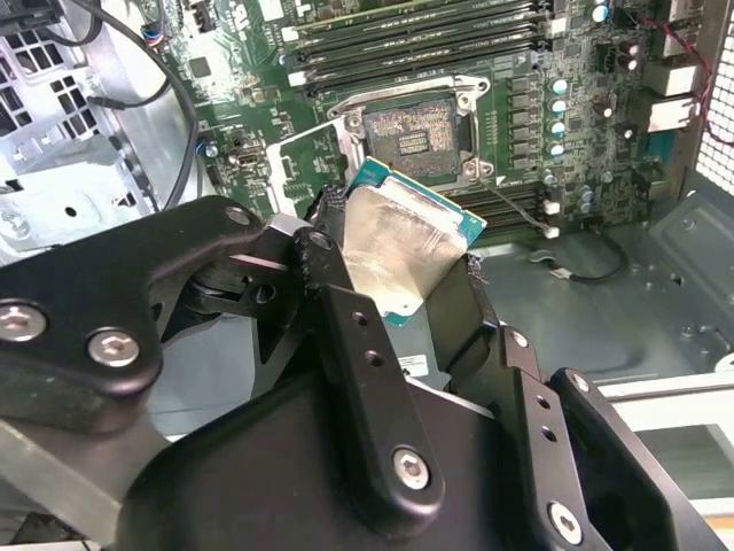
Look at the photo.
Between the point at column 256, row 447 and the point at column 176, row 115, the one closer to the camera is the point at column 256, row 447.
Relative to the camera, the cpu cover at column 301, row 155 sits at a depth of 12.1 inches.
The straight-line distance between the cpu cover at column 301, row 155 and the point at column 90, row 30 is 5.4 inches.
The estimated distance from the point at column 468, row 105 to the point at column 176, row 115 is 7.6 inches.
